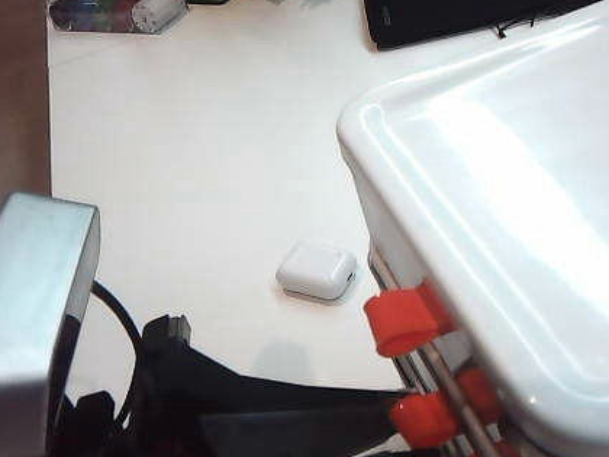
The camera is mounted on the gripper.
Q1. How much deeper does the spot at pixel x=7, y=48 sit in the image than the spot at pixel x=366, y=97? Measure in cm. Format: JSON
A1. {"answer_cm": 275.0}

Q2. For this image, is the spot at pixel x=235, y=312 less than 22 centimeters away from the camera? Format: JSON
A2. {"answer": false}

Q3. Work out how far the spot at pixel x=366, y=97 is from the spot at pixel x=477, y=335. Measure in cm. Format: JSON
A3. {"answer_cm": 9.3}

Q4. Tell which is farther away: the spot at pixel x=103, y=248 or the spot at pixel x=477, y=335. Format: JSON
A4. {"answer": "spot at pixel x=103, y=248"}

Q5. Could you check if the spot at pixel x=226, y=142 is closer to the camera than 120 centimeters? Format: JSON
A5. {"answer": true}

